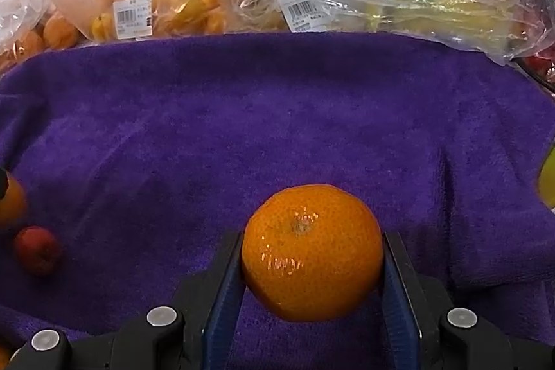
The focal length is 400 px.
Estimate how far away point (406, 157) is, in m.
0.197
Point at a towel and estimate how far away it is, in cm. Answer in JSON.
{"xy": [239, 123], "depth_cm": 23.2}
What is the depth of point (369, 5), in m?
0.236
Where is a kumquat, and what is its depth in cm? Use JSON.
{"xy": [6, 203], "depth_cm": 15.6}
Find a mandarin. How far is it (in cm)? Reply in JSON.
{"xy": [311, 259], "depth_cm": 9.6}
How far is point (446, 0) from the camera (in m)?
0.210
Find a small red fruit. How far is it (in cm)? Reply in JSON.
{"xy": [36, 250], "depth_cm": 14.9}
